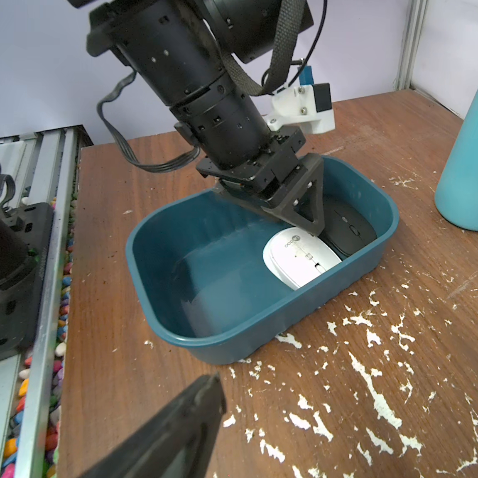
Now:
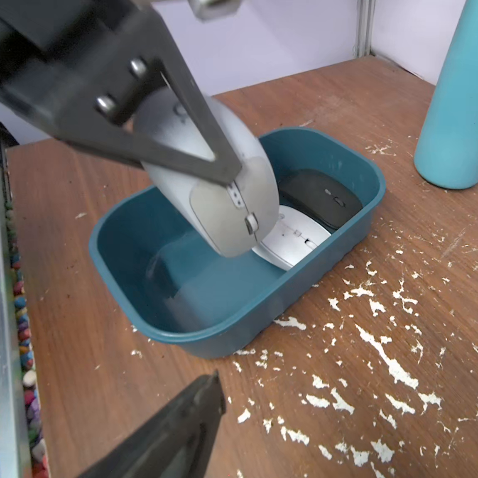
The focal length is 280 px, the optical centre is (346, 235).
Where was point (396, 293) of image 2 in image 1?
[394, 328]
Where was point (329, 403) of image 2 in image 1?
[309, 425]
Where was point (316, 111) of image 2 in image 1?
[348, 139]
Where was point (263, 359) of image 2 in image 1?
[256, 370]
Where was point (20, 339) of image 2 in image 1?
[60, 314]
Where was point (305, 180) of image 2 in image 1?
[325, 205]
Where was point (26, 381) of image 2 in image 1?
[57, 351]
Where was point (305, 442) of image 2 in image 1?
[280, 459]
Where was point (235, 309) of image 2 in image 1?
[239, 318]
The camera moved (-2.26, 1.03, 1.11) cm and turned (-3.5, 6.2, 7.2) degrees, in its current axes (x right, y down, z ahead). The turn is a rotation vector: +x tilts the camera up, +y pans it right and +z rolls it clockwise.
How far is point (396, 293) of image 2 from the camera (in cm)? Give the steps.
In image 1: (394, 328)
Lens distortion: small, but non-square pixels can throw off triangulation
Depth ≈ 27.9 cm
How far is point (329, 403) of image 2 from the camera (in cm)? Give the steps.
In image 1: (309, 425)
Lens distortion: small, but non-square pixels can throw off triangulation
Depth ≈ 21.5 cm
